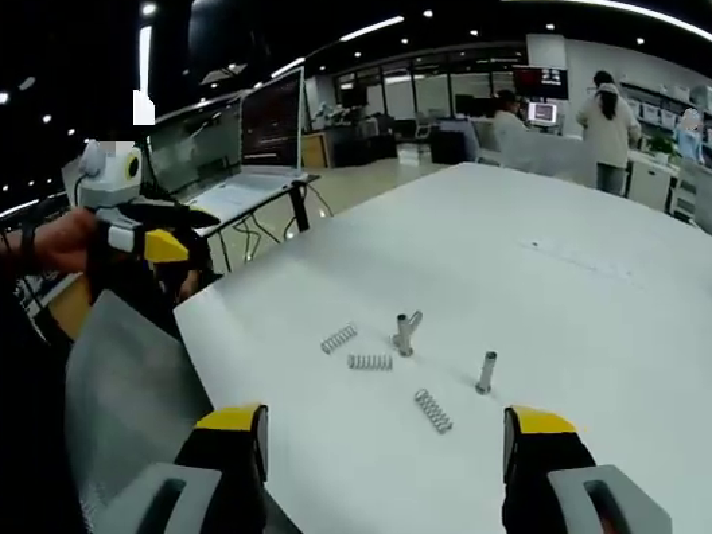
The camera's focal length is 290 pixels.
Estimate the distance between the camera and point [485, 432]. Roughly is fine. 0.22 m
nearer the camera? point [385, 172] or point [315, 307] Point [315, 307]
Which has the larger distance to the camera, point [618, 369] or point [548, 232]? Point [548, 232]
hey which is further back, point [411, 406] or point [420, 141] Point [420, 141]
How far apart are point [385, 172] and point [420, 141] in real space, point to point? Roughly is fine. 1.43 m
